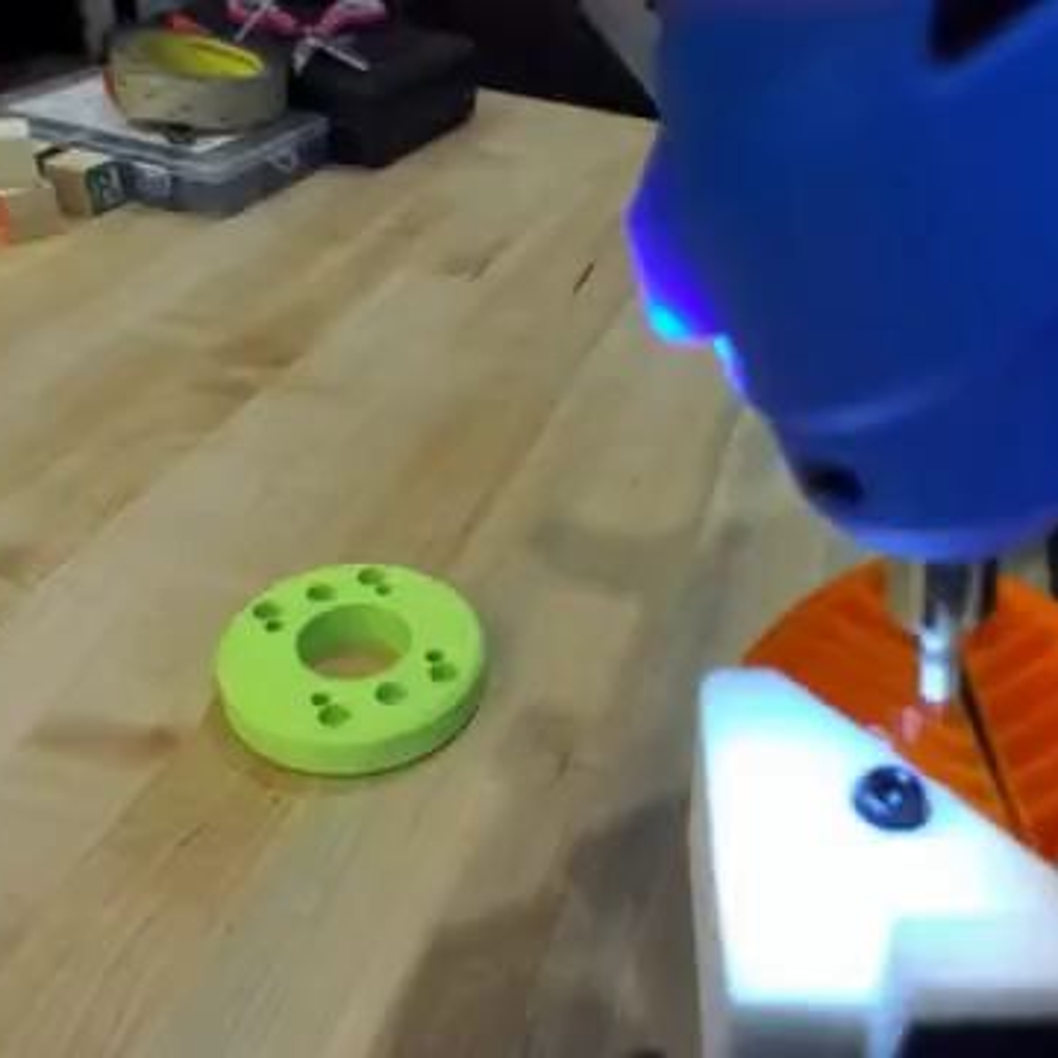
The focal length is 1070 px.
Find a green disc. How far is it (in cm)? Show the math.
Location: (336, 724)
Opposite edges: (218, 670), (480, 670)
Size in pixels = 480 - 218 = 262 px
Actual size ≈ 8.4 cm
Distance from the camera = focal length × actual size / size in pixels = 1070 × 8.4 / 262 = 34.3 cm
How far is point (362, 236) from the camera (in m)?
0.676
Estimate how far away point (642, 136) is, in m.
0.903
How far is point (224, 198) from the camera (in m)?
0.665
